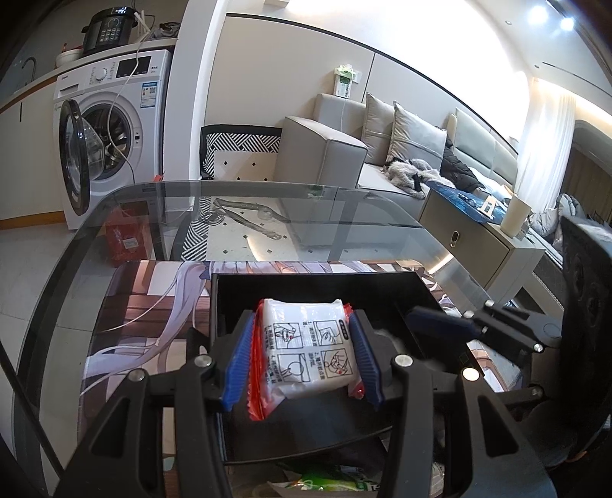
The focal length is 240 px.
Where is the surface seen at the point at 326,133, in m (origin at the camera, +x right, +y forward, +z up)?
(0.089, 0.881, 0.500)

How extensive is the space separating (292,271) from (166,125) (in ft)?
3.031

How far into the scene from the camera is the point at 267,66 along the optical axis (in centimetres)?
109.7

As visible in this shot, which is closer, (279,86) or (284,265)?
(284,265)

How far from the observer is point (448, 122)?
5.234 feet

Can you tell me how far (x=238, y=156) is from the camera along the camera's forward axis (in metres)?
1.417

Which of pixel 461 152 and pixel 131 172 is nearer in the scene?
pixel 131 172

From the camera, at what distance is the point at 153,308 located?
0.191m

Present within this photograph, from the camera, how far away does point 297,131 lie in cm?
108.7

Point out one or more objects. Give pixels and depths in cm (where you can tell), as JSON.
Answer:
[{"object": "black tray", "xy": [230, 307], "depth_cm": 17.1}, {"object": "washing machine", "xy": [115, 126]}, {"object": "glass counter", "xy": [344, 215]}, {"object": "printed mat", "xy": [153, 307], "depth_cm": 19.3}]

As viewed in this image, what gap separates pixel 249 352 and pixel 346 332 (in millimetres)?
49

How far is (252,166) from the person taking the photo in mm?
1498

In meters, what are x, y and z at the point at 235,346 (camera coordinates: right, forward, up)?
(-0.028, 0.088, -0.037)

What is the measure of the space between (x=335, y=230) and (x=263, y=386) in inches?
13.54

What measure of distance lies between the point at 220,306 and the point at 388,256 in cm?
28.3

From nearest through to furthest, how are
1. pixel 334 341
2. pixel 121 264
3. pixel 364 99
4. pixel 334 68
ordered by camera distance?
pixel 334 341
pixel 121 264
pixel 334 68
pixel 364 99

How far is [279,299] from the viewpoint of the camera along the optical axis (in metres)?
0.178

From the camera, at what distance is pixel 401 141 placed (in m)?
1.192
